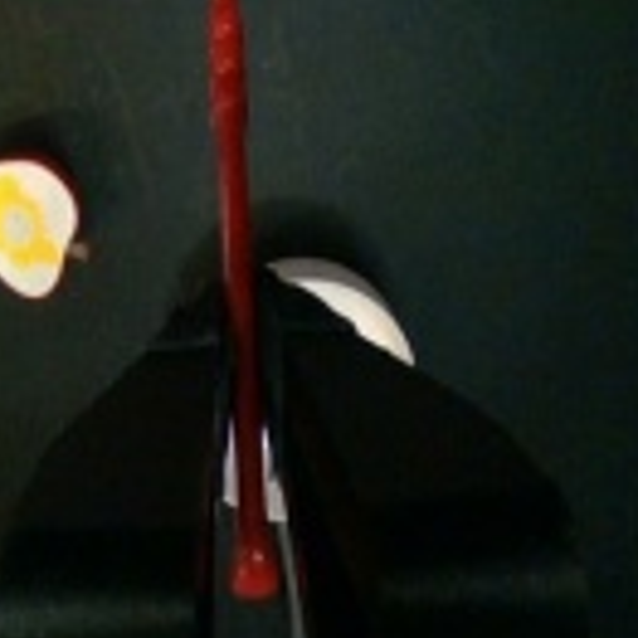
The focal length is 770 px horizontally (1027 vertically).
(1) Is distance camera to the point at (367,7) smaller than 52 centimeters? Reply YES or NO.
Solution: YES.
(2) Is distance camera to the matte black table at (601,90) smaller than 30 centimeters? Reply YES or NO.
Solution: NO.
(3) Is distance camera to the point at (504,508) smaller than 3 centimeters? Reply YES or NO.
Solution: NO.
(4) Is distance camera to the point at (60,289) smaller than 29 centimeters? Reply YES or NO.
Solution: NO.
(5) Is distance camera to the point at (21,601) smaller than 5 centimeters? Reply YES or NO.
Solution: NO.
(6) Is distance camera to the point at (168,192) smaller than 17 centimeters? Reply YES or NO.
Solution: NO.
